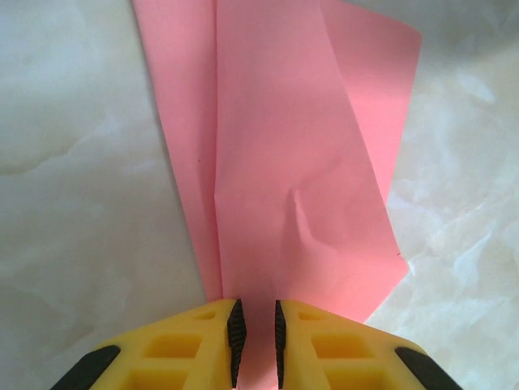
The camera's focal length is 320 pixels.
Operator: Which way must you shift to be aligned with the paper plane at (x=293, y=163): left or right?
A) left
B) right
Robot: B
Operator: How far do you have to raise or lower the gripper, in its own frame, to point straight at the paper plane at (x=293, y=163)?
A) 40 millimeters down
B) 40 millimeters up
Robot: B
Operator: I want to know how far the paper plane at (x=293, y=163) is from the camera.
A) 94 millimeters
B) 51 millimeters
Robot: A
